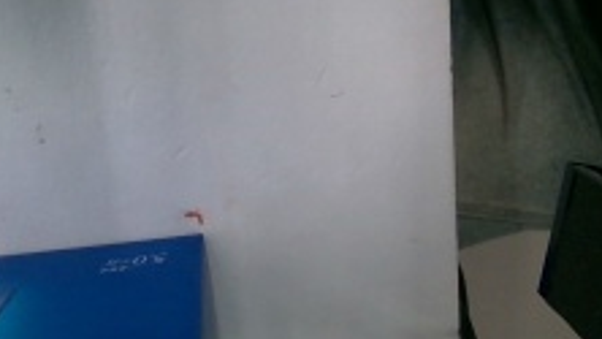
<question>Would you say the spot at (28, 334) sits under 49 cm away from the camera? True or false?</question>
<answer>True.</answer>
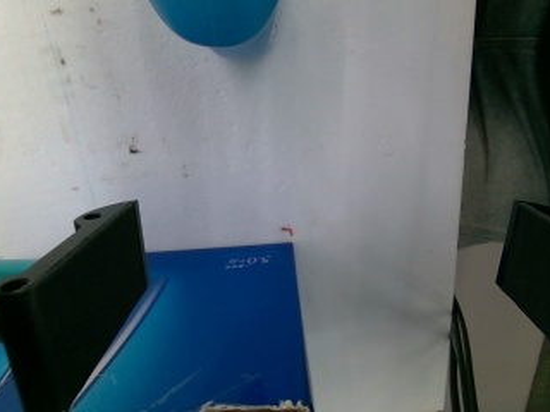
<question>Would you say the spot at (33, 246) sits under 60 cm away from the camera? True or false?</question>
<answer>True.</answer>
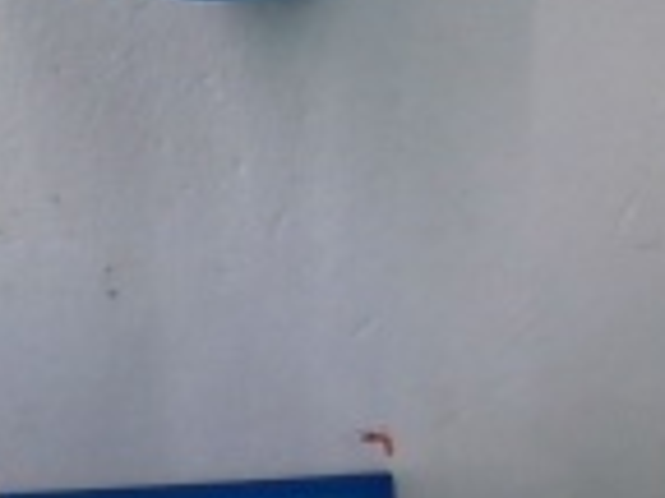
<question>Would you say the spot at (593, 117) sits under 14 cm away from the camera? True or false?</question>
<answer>False.</answer>
